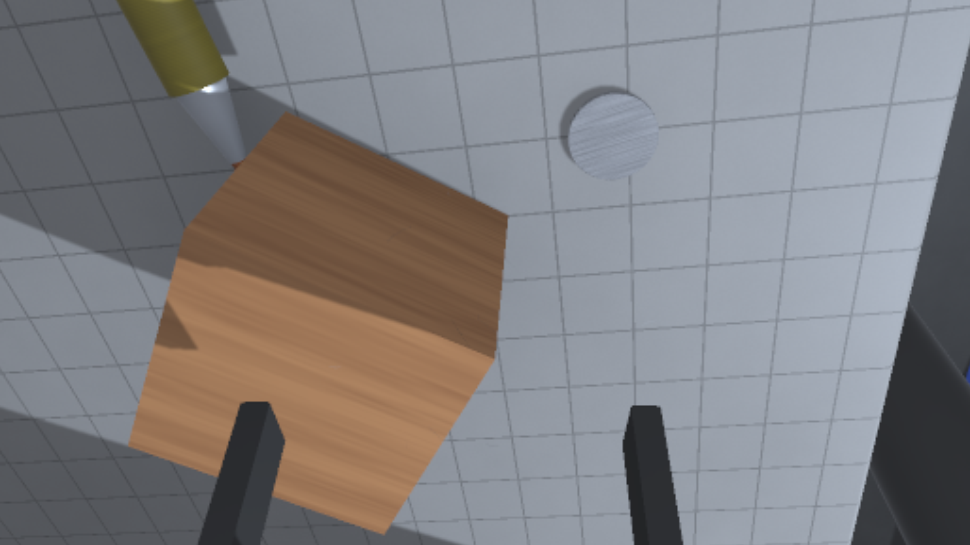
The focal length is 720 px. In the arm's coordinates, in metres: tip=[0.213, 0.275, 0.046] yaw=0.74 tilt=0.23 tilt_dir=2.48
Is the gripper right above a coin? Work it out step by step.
Coin: pixel (612, 134)
Spot straight below the gripper: (459, 373)
Error right in the picture ≈ 0.033 m
Error up in the picture ≈ 0.027 m
Picture right, in the arm's axes = (cos(yaw), sin(yaw)) = (cos(0.74), sin(0.74)) = (0.738, 0.674)
Picture up, in the arm's axes = (-sin(yaw), cos(yaw)) = (-0.674, 0.738)
Move = error right · picture right + error up · picture up = 0.033 · (0.738, 0.674) + 0.027 · (-0.674, 0.738) = (0.006, 0.042) m
Target = tip + move = (0.213, 0.275) + (0.006, 0.042) = (0.219, 0.317) m
Length of the move = √(0.006² + 0.042²) = 0.042 m
Lined up (within 0.02 m)? 0.042 ≥ 0.02, so no
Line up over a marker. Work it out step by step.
Marker: pixel (182, 55)
Spot straight below the gripper: (459, 373)
Error right in the picture ≈ -0.064 m
Error up in the picture ≈ 0.048 m
Picture right, in the arm's axes = (cos(yaw), sin(yaw)) = (cos(0.74), sin(0.74)) = (0.738, 0.674)
Picture up, in the arm's axes = (-sin(yaw), cos(yaw)) = (-0.674, 0.738)
Move = error right · picture right + error up · picture up = -0.064 · (0.738, 0.674) + 0.048 · (-0.674, 0.738) = (-0.080, -0.008) m
Target = tip + move = (0.213, 0.275) + (-0.080, -0.008) = (0.133, 0.267) m
Length of the move = √((-0.080)² + (-0.008)²) = 0.080 m
Lined up already (within 0.02 m)? 0.080 ≥ 0.02, so no
